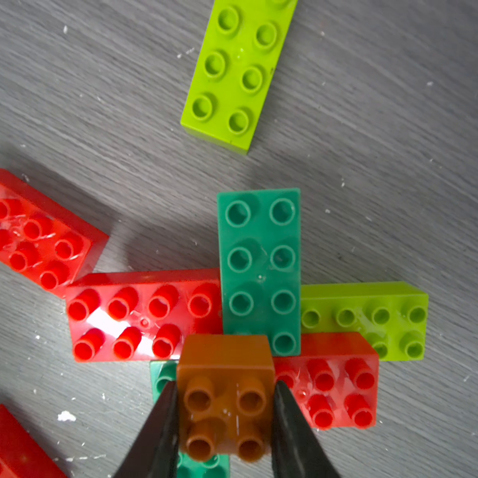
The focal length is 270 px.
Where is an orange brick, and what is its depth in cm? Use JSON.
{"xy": [225, 371], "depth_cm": 8.1}
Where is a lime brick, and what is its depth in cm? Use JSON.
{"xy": [246, 32], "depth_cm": 10.8}
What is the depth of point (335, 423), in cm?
11.5
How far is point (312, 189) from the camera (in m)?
0.137
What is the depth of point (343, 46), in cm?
12.6
